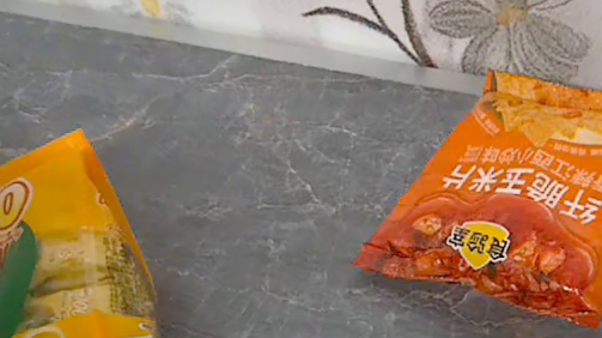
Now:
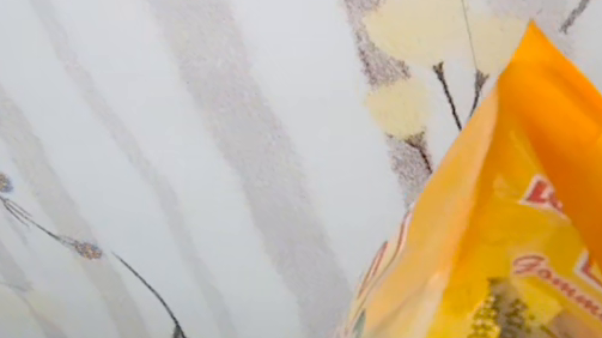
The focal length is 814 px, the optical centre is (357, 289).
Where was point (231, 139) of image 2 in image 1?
out of view
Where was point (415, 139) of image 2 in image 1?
out of view
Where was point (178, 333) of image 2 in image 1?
out of view
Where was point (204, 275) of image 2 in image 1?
out of view
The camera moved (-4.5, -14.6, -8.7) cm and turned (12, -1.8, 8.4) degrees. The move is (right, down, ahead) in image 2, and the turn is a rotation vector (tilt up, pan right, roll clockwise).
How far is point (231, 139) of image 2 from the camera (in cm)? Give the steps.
Match in image 1: out of view, so can't triangulate
Depth by eye ~ 53.6 cm
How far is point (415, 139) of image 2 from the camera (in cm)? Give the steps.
Match in image 1: out of view, so can't triangulate
Depth by eye ~ 48.8 cm
